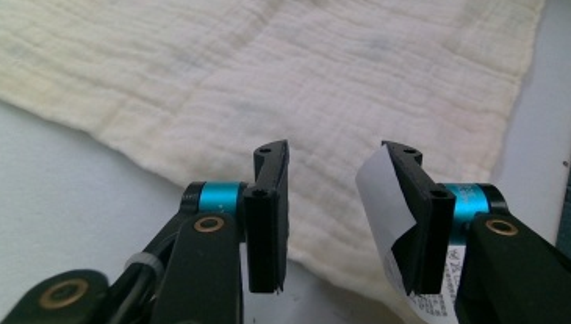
Depth check: is the point at (460,119) in front of the point at (52,237) from the camera's point of view?
no

So which is further, the point at (233,174) or the point at (512,18)?
The point at (512,18) is the more distant one.

Under 3 in from the camera, the point at (226,80)?
no

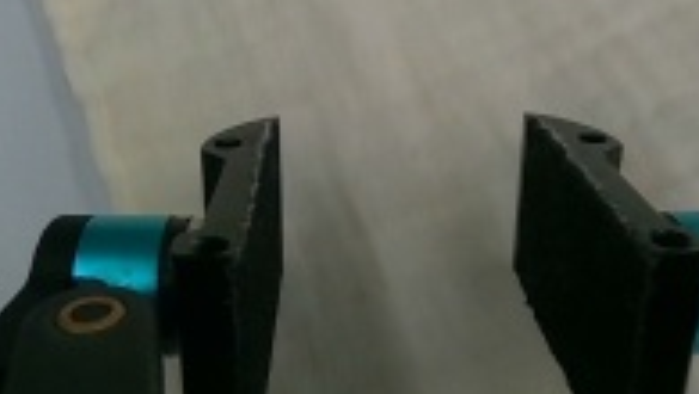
Depth check: is the point at (34,62) in front of the point at (249,392) from the camera's point of view?
no

So which is further, the point at (98,77) or the point at (249,385)?
The point at (98,77) is the more distant one.

Under 2 in from the camera, the point at (471,55)?
no

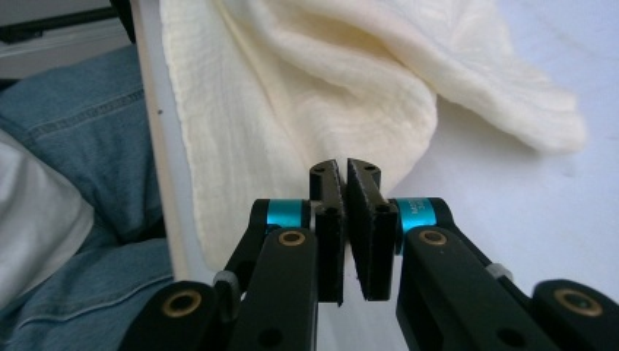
Depth check: is the point at (222,281) in front of the point at (50,328) from the camera's point of view?
yes

So which is further, the point at (469,119) or the point at (143,168)?
The point at (143,168) is the more distant one.

Under 20 in from the camera, the point at (124,51)?
yes

